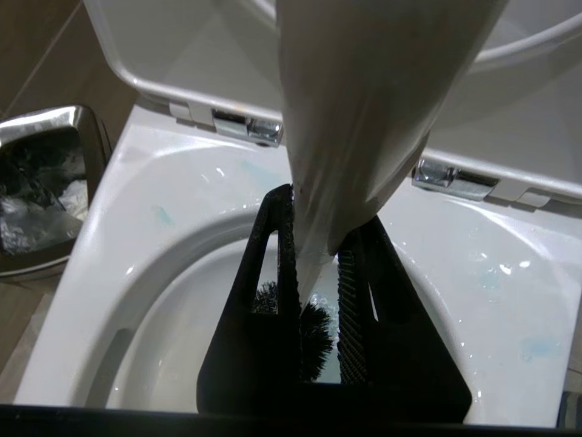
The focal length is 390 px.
Seen from the camera, the spot at x=493, y=131 lies at a depth of 10 inches.
The distance separating the spot at x=493, y=131 and the spot at x=478, y=104 is roughly 1 inch.
Of the spot at x=209, y=64 and the spot at x=44, y=74, the camera is farther from the spot at x=44, y=74.
From the look of it, the spot at x=47, y=56 is 23 inches from the camera.
The camera sees the spot at x=175, y=238 at a depth of 13 inches.
From the look of it, the spot at x=478, y=104 is 10 inches from the camera.
From the viewpoint of this photo, the spot at x=197, y=172 is 13 inches away.
